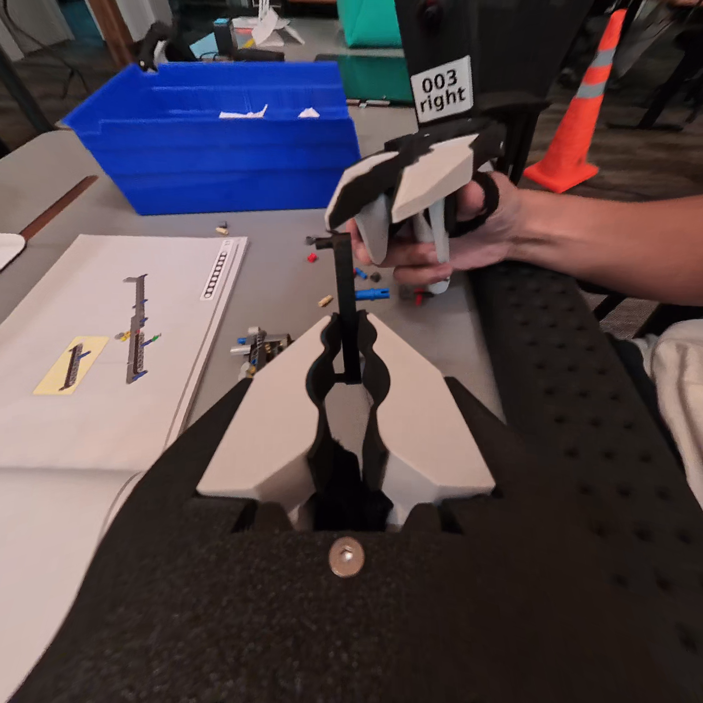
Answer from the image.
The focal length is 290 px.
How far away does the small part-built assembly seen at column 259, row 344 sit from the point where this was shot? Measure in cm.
Somewhere near 22.8 cm.
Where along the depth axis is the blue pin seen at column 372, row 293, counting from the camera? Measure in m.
Its depth is about 0.145 m.
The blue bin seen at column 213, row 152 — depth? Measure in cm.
Roughly 31.5 cm from the viewpoint.
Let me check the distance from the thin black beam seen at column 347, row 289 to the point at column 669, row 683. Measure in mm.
Estimated: 127 mm.
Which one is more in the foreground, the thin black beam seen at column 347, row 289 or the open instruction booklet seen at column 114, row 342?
The thin black beam is nearer.
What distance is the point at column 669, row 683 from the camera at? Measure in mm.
Its depth is about 41 mm.
